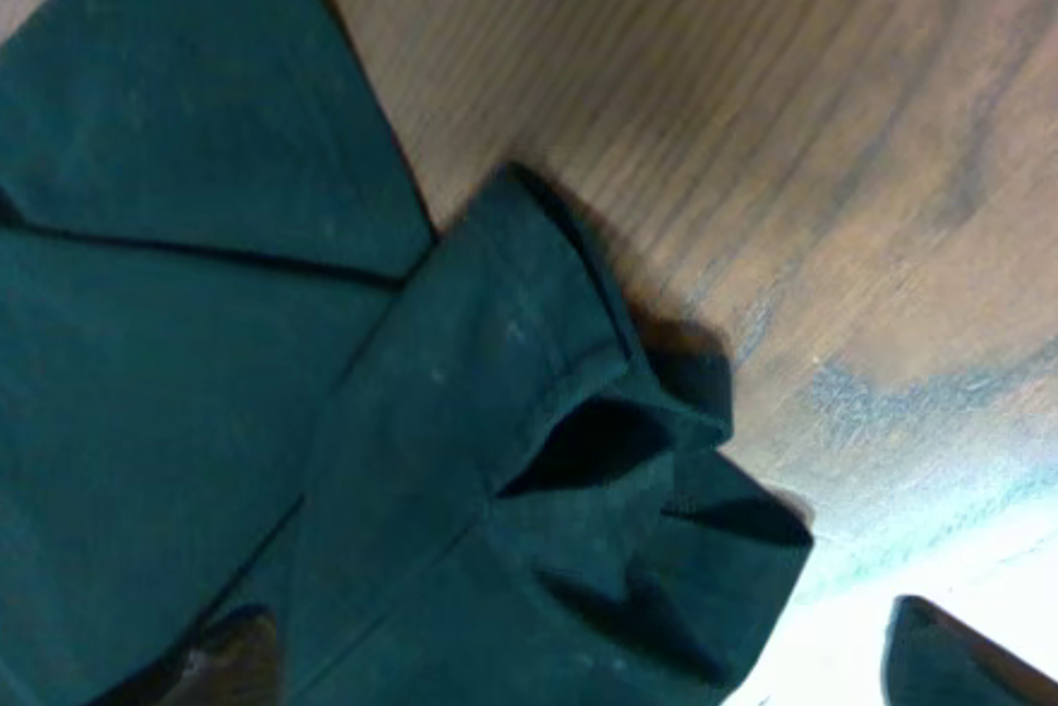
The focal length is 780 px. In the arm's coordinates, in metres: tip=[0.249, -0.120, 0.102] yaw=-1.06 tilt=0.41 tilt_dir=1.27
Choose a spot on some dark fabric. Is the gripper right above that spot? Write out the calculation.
Dark fabric: at (195, 399)
Spot straight below the gripper: (702, 457)
Error right in the image ≈ -0.162 m
Error up in the image ≈ 0.007 m
Image right, in the arm's axes = (cos(yaw), sin(yaw)) = (cos(-1.06), sin(-1.06)) = (0.489, -0.872)
Image up, in the arm's axes = (-sin(yaw), cos(yaw)) = (0.872, 0.489)
Move = error right × image right + error up × image up = -0.162 × (0.489, -0.872) + 0.007 × (0.872, 0.489) = (-0.073, 0.145) m
Goal = tip + move = (0.249, -0.120) + (-0.073, 0.145) = (0.176, 0.025) m
Distance to move = √((-0.073)² + 0.145²) = 0.162 m
Lined up (within 0.02 m)? 0.162 ≥ 0.02, so no
